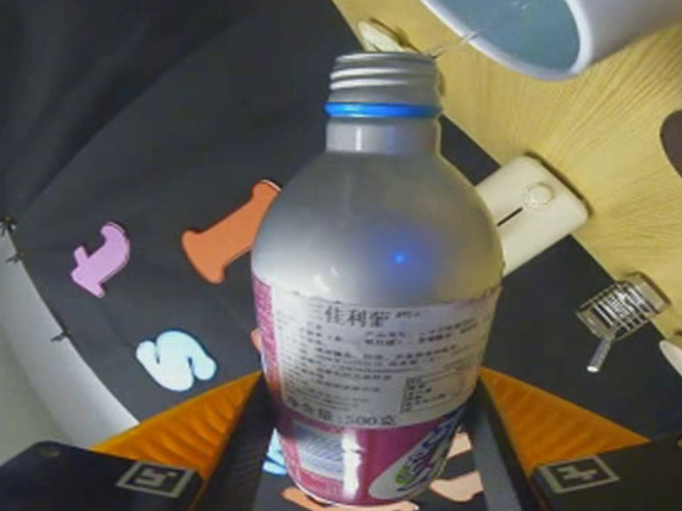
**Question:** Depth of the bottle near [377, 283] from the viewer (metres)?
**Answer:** Depth: 0.091 m.

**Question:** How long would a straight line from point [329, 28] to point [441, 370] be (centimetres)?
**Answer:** About 92.0 cm, straight-line.

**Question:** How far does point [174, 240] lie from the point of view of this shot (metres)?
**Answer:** I'd estimate 0.970 m.

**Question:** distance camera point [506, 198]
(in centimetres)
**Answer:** Point [506, 198] sits about 49.7 cm away.

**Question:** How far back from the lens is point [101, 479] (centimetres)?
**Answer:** The camera is 7.3 cm from point [101, 479].

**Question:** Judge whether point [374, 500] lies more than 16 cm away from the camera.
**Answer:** No.

